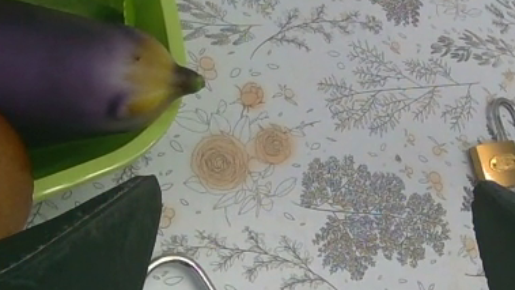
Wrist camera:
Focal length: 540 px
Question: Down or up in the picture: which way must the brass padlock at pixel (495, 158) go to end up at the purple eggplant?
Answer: up

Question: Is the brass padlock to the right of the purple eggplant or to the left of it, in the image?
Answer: right

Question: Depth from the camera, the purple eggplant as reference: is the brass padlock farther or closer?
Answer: farther

